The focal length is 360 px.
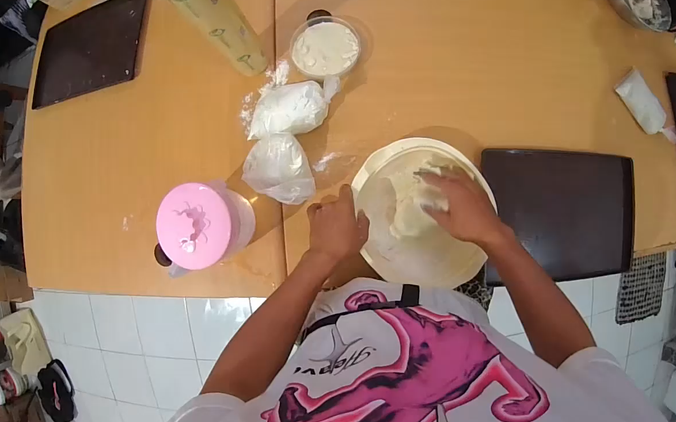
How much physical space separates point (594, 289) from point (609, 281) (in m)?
0.09

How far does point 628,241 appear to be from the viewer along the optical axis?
1.806 feet

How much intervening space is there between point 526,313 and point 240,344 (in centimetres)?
34.6

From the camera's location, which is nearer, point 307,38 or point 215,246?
point 215,246

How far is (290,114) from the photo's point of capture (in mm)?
547

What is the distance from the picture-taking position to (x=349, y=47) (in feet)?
1.85

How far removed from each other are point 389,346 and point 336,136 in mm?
377

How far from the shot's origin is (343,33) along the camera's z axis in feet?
1.86

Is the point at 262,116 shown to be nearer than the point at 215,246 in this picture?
No

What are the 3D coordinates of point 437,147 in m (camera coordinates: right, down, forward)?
(0.152, -0.098, 0.523)

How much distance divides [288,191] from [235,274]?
0.649 ft

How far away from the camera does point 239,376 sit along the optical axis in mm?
353

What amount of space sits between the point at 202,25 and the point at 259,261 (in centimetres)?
39.1

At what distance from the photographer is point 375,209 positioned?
0.58 m

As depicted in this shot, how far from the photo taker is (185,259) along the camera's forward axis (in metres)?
0.47

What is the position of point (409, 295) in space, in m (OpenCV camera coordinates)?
(0.098, 0.116, 0.469)

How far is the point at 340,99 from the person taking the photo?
0.59 meters

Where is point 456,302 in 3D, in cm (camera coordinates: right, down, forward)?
(16.5, 12.8, 46.3)

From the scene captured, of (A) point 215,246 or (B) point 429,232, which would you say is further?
(B) point 429,232

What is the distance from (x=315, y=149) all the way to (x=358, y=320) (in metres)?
0.31

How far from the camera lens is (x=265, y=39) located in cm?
59.9
